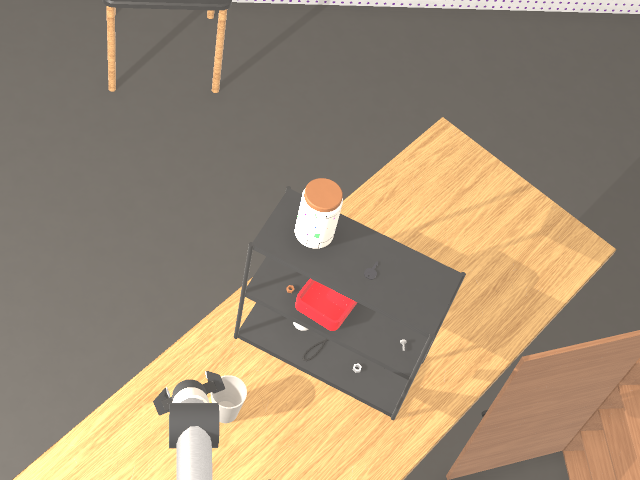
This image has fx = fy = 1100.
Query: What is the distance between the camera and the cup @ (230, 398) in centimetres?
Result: It's roughly 263cm from the lens.
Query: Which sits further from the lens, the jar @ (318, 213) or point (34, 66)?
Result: Point (34, 66) is deeper.
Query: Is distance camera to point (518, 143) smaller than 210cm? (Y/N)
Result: N
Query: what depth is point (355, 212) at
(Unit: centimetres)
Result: The depth is 300cm.
